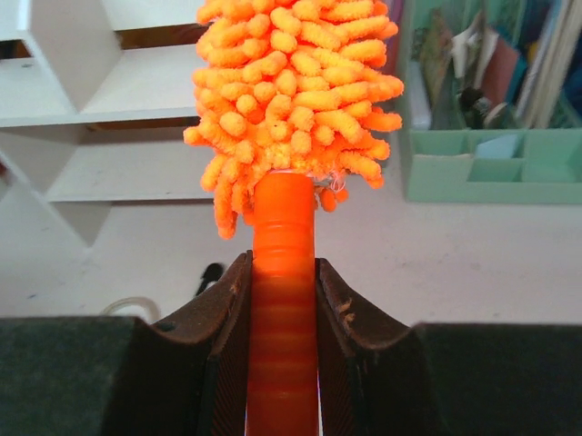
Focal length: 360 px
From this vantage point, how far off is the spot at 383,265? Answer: I'd say 20.0 inches.
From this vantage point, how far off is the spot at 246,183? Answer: I'd say 5.4 inches.
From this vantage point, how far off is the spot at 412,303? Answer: I'd say 18.3 inches.
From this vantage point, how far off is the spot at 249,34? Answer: I'd say 5.1 inches.
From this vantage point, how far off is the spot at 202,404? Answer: I'd say 2.4 inches.
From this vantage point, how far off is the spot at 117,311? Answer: I'd say 19.9 inches.
